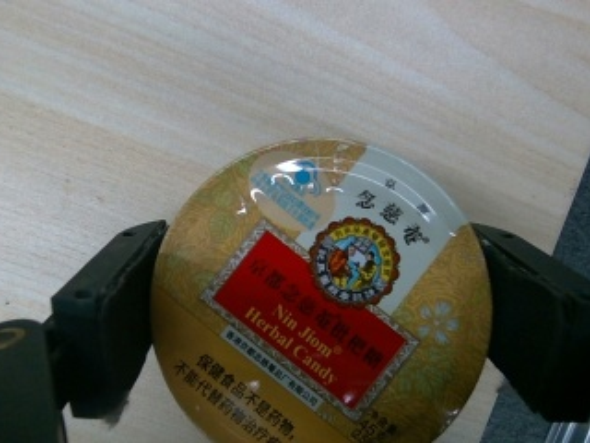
<question>If you measured from the camera, how much farther would the spot at pixel (28, 128) be than the spot at pixel (220, 251), in meters? Reply in plain English.</question>
<answer>My estimate is 0.030 m.</answer>
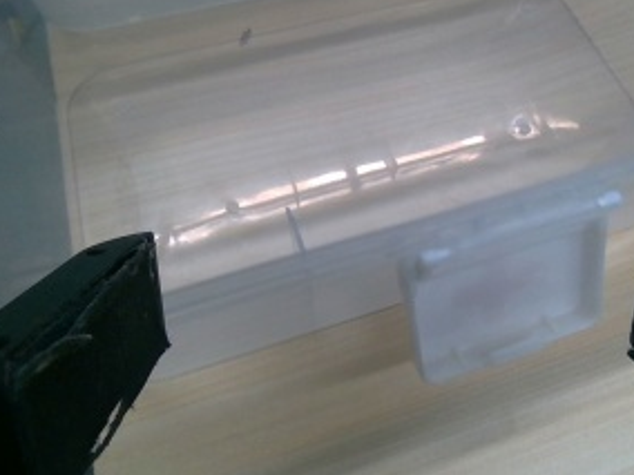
<question>If you measured from the camera, how much farther would the spot at pixel (405, 90) be than the spot at pixel (56, 467), in meters? Reply in plain English.</question>
<answer>My estimate is 0.203 m.</answer>
